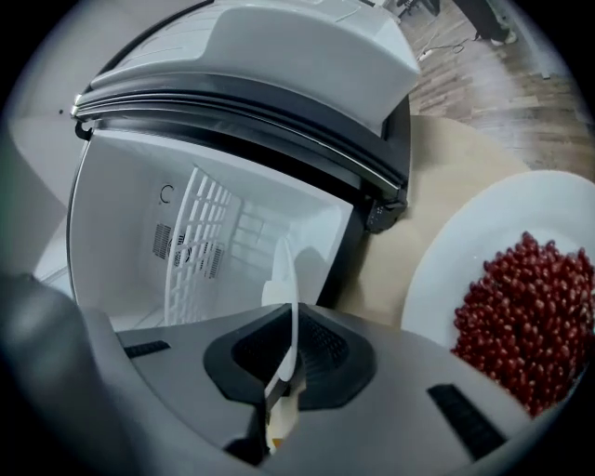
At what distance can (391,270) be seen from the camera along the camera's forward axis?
121 mm

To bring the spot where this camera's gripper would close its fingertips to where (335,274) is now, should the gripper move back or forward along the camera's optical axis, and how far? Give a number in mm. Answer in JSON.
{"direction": "forward", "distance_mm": 35}

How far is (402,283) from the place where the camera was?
10.6cm

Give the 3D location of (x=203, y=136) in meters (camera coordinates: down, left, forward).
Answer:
(-0.094, 0.088, 0.100)

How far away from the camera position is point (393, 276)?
0.12 metres

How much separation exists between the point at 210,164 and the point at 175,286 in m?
0.18

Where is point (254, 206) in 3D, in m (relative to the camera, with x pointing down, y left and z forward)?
(-0.070, 0.101, 0.316)

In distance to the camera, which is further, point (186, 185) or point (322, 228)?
point (186, 185)

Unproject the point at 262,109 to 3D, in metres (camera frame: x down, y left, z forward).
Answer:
(-0.079, 0.021, 0.068)

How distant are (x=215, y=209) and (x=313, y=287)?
216mm

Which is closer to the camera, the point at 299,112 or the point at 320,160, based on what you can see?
the point at 299,112

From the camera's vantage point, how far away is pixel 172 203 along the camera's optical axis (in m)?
0.28

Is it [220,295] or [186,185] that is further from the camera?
[220,295]

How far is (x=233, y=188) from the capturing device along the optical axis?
0.22 m

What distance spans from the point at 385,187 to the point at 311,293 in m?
0.12

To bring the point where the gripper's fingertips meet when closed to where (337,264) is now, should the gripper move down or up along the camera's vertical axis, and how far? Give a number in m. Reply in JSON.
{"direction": "up", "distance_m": 0.025}

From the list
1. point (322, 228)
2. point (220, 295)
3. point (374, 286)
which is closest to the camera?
point (374, 286)

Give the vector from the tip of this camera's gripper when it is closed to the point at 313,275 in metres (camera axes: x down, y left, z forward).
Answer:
(-0.010, -0.025, 0.045)

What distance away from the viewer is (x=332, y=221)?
14.6cm

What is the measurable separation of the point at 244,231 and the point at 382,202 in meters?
0.29

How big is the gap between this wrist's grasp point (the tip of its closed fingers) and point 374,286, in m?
0.09

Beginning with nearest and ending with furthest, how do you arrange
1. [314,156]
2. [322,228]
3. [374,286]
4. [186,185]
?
[314,156] < [374,286] < [322,228] < [186,185]

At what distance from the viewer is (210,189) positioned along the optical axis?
0.19 metres

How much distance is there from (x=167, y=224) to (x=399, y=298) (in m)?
0.47

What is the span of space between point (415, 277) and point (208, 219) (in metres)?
0.28

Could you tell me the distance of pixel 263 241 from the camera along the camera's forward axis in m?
0.33

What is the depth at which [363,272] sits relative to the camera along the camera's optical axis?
15.6cm
